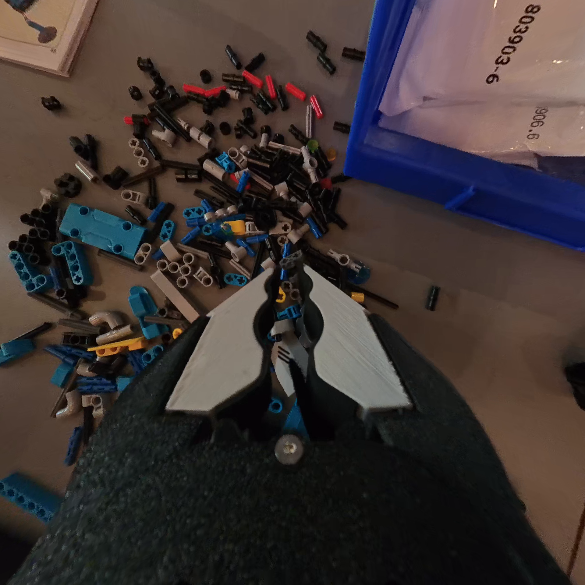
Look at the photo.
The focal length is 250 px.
From where the picture was taken, pixel x=568, y=168 is about 135 millimetres away.
The distance between the lens and pixel x=416, y=307 is 163 millimetres.
By my estimate, pixel x=325, y=439 is 150 millimetres from the camera.
Along the camera's viewing axis, pixel x=532, y=54 is 99 millimetres out.
The camera depth at pixel x=518, y=307 is 161 millimetres.
